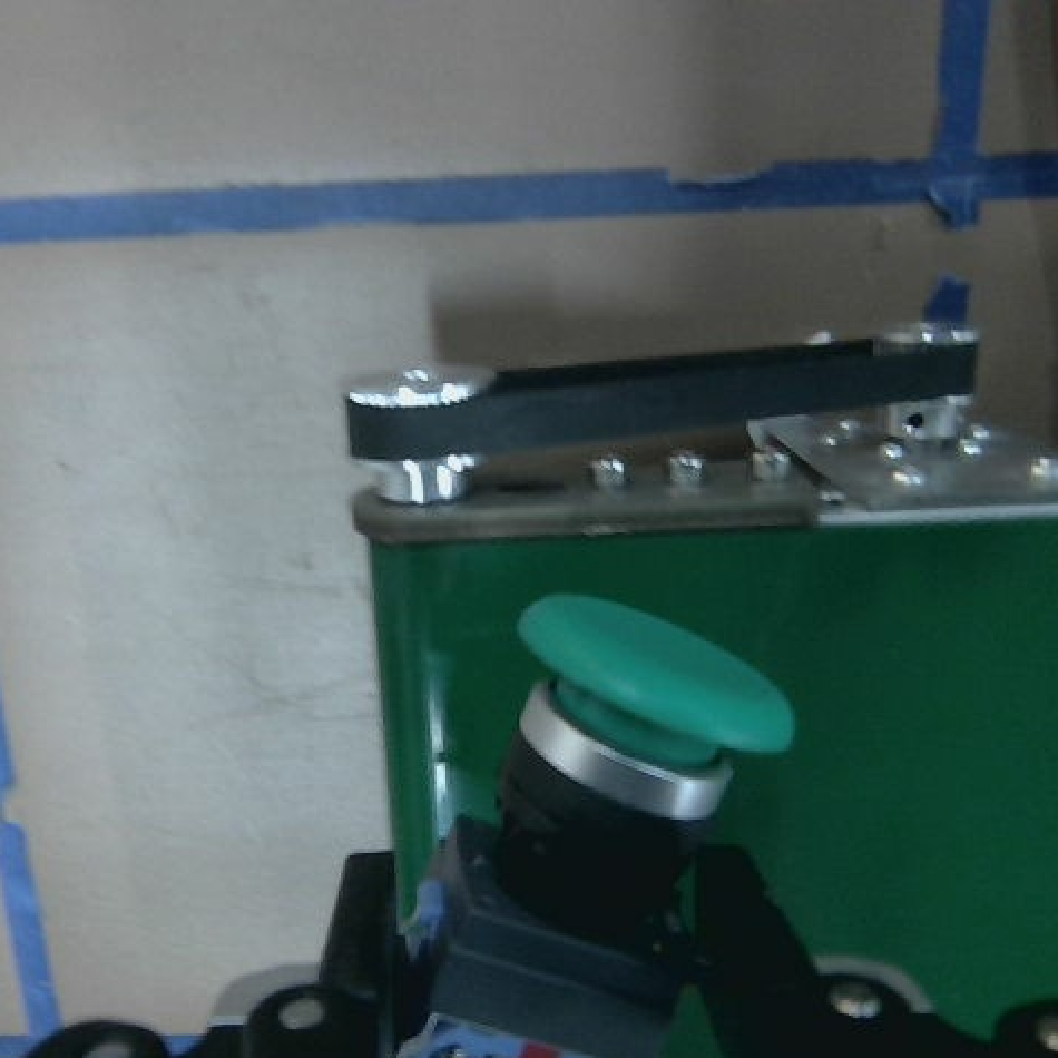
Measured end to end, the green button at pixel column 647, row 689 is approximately 3.9 centimetres.
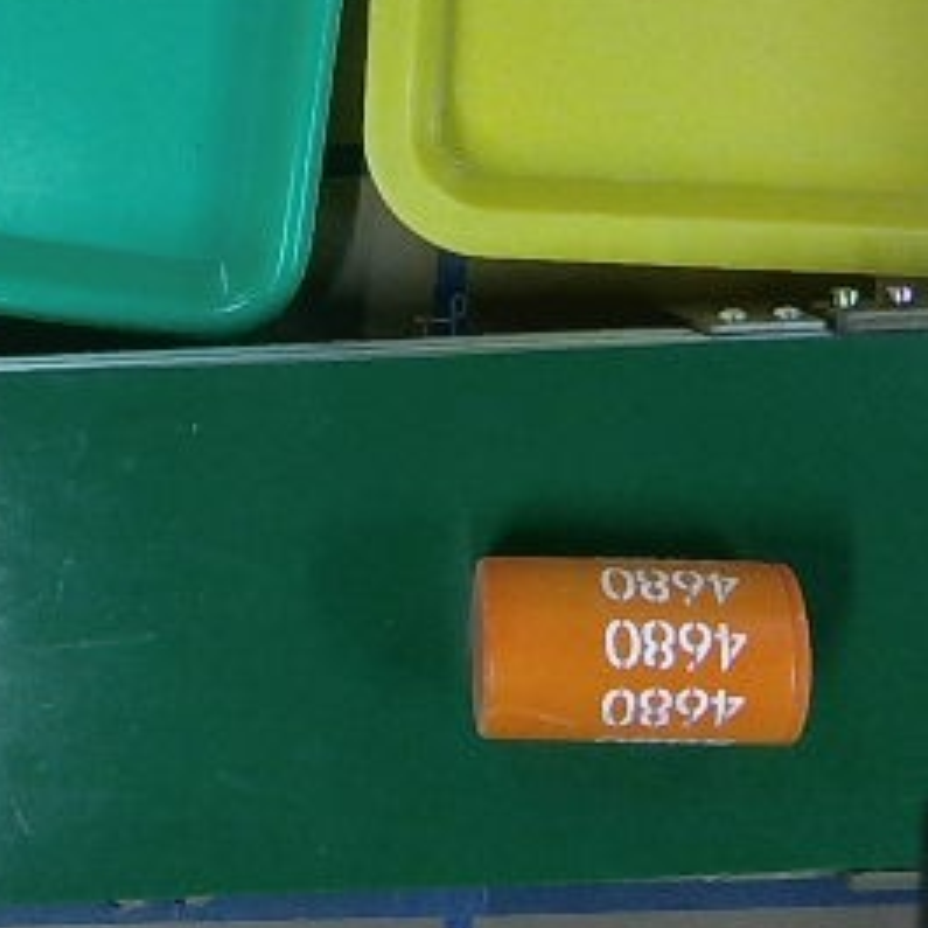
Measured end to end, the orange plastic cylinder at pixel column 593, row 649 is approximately 8.5 centimetres.
